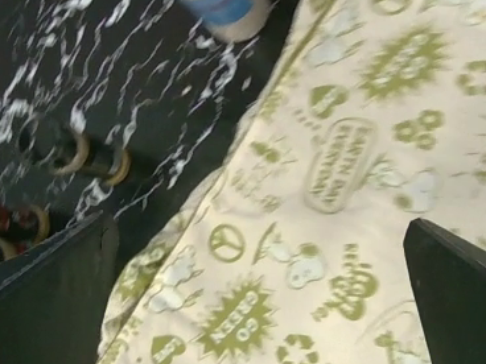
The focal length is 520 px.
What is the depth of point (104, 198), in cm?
48.9
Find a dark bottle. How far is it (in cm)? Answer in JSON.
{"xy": [52, 147], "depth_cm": 38.6}
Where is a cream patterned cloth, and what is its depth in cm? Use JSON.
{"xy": [477, 54], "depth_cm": 37.4}
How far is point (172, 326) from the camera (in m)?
0.408
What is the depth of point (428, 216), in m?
0.344
